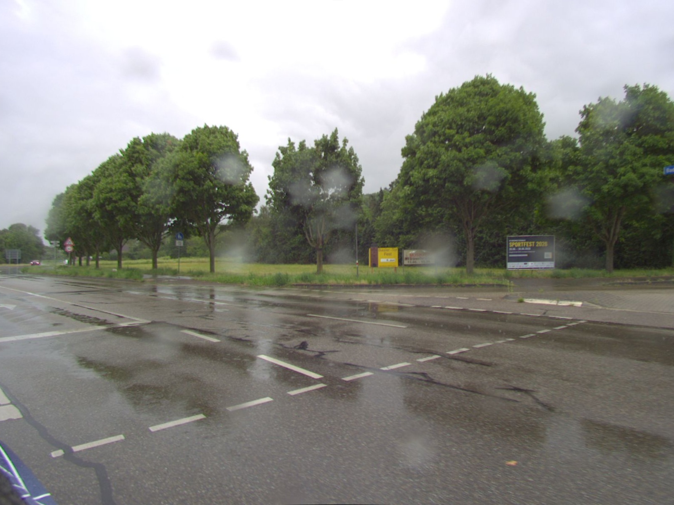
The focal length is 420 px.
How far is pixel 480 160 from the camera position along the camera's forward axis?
74.1ft

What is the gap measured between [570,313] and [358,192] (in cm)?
1788

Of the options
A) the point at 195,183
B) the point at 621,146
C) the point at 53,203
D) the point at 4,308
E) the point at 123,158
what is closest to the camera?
the point at 4,308

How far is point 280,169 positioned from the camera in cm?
2645

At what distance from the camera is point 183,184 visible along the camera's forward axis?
28164 mm

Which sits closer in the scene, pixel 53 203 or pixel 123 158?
pixel 123 158

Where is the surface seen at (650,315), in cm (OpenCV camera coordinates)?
(751, 147, 1001)

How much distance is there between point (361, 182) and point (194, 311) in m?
17.7

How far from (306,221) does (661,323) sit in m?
20.5

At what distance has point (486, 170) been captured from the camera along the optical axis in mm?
22591

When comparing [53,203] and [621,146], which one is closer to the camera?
[621,146]

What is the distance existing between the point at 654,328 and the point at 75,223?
47.3m

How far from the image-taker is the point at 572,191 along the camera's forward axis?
83.3 ft

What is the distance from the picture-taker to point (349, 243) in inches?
2461

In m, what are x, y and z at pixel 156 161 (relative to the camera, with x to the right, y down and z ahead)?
(-15.49, -7.63, 36.22)

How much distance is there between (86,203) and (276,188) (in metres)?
24.6

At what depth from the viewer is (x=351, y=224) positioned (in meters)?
27.1

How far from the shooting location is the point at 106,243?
5271 centimetres

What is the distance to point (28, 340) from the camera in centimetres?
757

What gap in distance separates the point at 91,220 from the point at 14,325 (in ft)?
133

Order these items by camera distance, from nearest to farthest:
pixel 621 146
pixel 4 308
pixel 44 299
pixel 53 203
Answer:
pixel 4 308, pixel 44 299, pixel 621 146, pixel 53 203

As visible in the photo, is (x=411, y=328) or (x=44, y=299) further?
(x=411, y=328)

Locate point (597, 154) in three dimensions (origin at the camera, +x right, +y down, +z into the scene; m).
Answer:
(15.66, -5.75, 25.16)
